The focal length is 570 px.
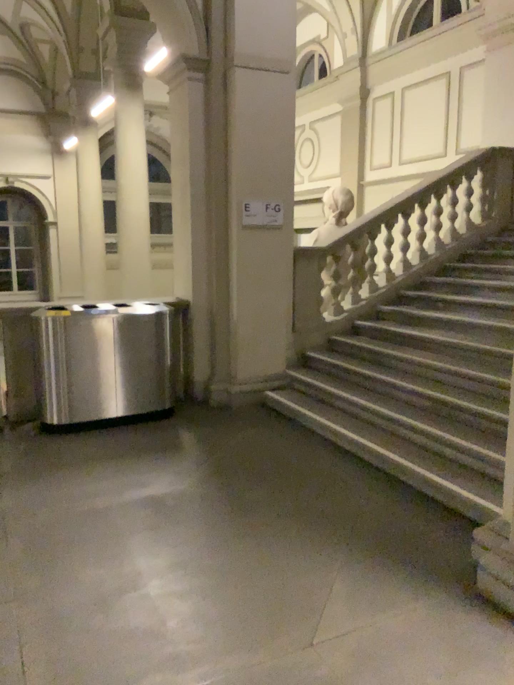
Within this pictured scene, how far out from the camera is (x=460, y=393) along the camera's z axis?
4.31 meters

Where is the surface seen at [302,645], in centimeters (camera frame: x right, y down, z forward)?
(18, 120, 222)

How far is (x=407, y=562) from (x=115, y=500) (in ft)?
5.68

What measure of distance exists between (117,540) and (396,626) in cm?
146

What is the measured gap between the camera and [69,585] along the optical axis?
260cm

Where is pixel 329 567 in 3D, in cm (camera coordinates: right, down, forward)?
(35, 112, 275)

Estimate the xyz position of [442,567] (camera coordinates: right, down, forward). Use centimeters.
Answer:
(89, 112, 275)

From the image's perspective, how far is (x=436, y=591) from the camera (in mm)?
2570

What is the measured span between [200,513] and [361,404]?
1.92 metres

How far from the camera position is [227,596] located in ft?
8.27

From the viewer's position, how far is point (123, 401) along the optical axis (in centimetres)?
493

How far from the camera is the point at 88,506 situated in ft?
11.1

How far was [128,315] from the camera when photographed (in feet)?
15.8

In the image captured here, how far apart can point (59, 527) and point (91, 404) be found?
1.77 meters

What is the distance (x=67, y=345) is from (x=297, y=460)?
2.07 metres

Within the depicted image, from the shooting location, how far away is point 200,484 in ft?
12.2

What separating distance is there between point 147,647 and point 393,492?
6.22 feet

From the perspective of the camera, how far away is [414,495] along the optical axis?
3.56 metres
